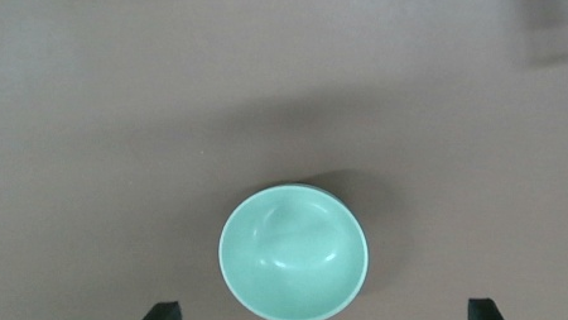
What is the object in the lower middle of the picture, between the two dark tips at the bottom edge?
It is a small bowl.
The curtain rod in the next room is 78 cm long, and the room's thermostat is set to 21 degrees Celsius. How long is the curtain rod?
78 cm long
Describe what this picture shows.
A pale green bowl sits on a plain grey-brown surface, with soft shadows around it and two dark gripper tips at the bottom edge.
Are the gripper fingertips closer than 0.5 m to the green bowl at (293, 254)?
Yes
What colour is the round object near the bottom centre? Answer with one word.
Green
